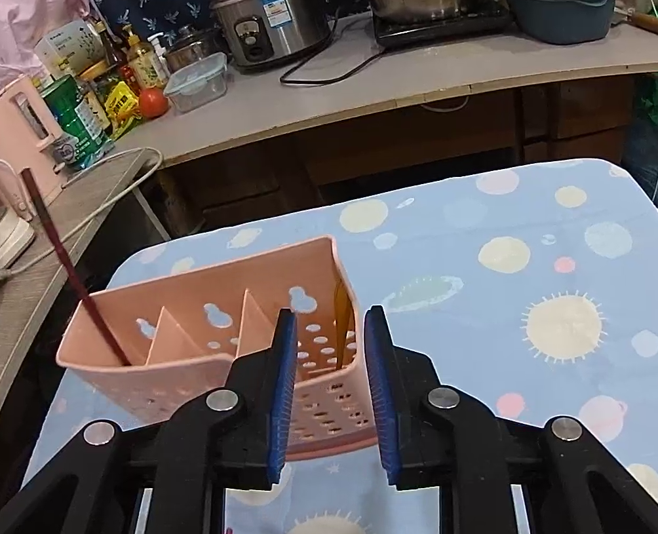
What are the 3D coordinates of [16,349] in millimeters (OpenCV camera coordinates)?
(-369, 110, 371)

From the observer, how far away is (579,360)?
9.85 inches

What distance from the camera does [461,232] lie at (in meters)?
0.38

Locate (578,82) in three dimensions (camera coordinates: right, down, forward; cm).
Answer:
(46.3, -32.6, 58.8)

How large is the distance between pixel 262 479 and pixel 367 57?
0.79 metres

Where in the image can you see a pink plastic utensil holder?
(222, 346)

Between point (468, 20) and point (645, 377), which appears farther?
point (468, 20)

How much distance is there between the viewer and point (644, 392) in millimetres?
212

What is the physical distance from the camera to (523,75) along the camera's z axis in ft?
1.68

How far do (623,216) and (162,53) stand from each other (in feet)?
3.84

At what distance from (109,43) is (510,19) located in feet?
3.37

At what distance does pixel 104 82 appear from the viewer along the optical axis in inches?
33.99

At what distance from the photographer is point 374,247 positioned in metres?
0.40

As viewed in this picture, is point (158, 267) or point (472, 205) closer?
point (472, 205)

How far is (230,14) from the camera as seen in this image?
739mm

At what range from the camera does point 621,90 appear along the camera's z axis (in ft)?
1.92

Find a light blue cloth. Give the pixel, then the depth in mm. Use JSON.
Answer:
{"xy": [556, 254], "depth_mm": 321}

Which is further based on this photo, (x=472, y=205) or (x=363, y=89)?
(x=363, y=89)

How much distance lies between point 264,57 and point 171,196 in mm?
366
